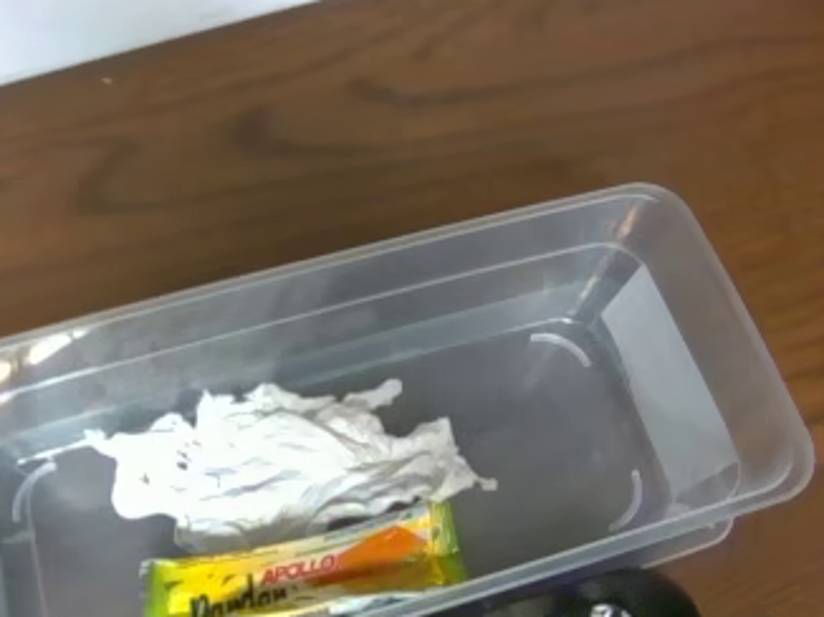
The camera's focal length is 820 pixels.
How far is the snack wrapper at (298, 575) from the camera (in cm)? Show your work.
Actual size ≈ 13.5 cm
Edges: (144, 612), (457, 539)
Size in the image = √((457 − 144)² + (612 − 539)²) = 321 px
Depth = focal length × actual size / size in the image = 820 × 13.5 / 321 = 34.5 cm
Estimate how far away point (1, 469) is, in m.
0.367
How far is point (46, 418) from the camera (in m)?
0.355
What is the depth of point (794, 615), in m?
0.360
